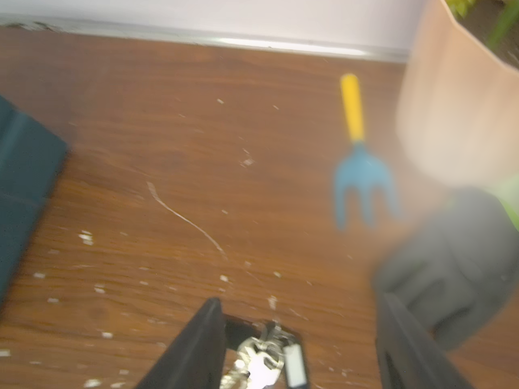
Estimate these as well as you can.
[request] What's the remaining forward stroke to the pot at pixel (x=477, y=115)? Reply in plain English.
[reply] 6.5 inches.
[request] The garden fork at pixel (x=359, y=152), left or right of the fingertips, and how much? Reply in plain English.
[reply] 4.0 inches right.
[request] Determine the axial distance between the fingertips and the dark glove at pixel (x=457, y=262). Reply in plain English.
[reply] 6.0 inches more.
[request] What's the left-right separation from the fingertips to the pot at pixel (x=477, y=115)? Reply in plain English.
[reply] It's 6.6 inches right.
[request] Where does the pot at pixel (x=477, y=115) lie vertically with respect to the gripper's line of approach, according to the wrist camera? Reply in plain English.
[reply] Looks like 0.5 inches up.
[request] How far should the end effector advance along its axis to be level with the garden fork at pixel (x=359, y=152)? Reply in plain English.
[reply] About 10.5 inches, forward only.
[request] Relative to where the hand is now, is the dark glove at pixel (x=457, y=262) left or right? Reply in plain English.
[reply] right
